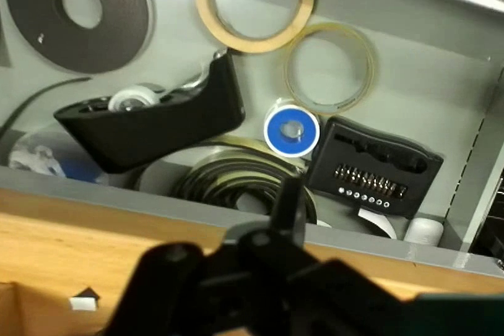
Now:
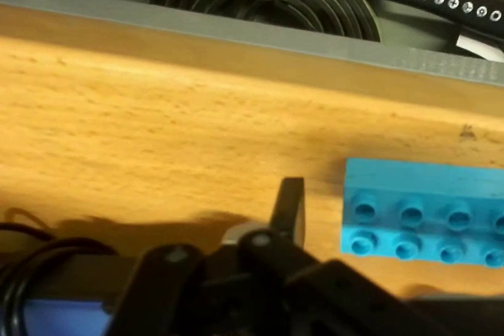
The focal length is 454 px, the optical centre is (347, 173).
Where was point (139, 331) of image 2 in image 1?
on the gripper
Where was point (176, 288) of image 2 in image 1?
on the gripper
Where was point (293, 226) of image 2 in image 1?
on the gripper
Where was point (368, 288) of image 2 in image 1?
on the gripper
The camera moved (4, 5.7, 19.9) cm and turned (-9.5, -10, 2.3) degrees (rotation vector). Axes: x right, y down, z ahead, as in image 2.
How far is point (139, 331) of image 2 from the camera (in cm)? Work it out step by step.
Same point in image 1: it moves with the camera, so can't triangulate
Estimated depth: about 8.2 cm
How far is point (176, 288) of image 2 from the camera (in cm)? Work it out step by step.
Same point in image 1: it moves with the camera, so can't triangulate
Estimated depth: about 9.4 cm
